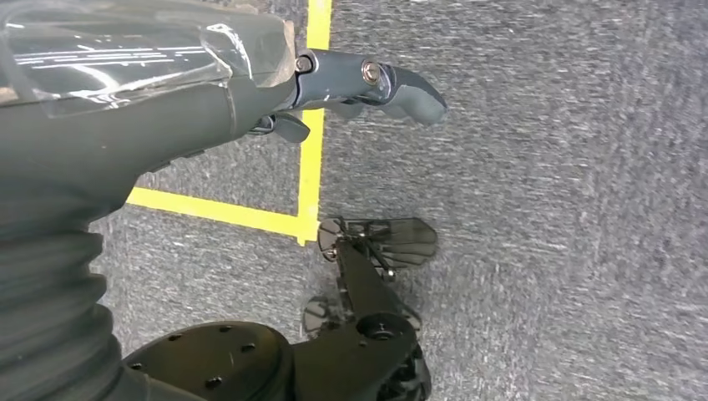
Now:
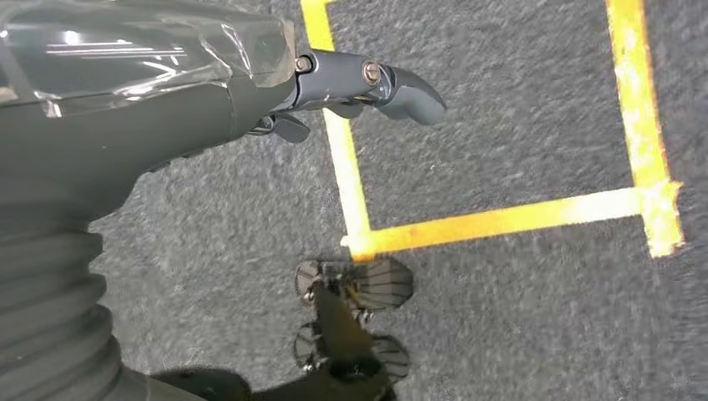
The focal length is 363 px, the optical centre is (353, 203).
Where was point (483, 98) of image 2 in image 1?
[522, 14]
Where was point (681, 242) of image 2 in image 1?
out of view
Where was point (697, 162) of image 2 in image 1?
out of view
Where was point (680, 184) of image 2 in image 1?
out of view
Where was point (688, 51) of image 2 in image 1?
out of view
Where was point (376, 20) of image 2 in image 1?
out of view
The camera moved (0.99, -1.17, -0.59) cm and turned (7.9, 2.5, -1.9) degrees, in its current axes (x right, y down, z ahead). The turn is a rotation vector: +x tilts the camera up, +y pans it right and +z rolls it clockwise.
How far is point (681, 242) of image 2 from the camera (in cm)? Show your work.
Same point in image 1: out of view, so can't triangulate
Depth by eye ≈ 25.2 cm
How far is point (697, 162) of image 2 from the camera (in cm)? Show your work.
Same point in image 1: out of view, so can't triangulate
Depth by eye ≈ 24.5 cm
